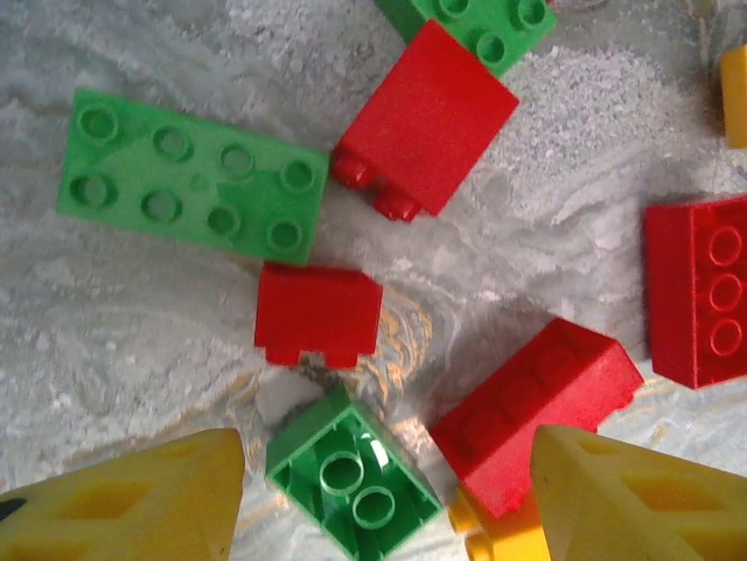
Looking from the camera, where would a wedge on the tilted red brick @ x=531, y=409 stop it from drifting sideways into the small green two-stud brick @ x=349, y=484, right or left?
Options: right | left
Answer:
left
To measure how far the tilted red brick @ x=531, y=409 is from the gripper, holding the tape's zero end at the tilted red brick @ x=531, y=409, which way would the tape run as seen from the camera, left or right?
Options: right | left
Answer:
left
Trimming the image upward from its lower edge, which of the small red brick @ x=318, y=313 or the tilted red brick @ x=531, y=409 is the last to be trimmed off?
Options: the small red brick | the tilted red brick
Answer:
the small red brick
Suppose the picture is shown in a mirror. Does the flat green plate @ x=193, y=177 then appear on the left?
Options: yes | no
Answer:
no
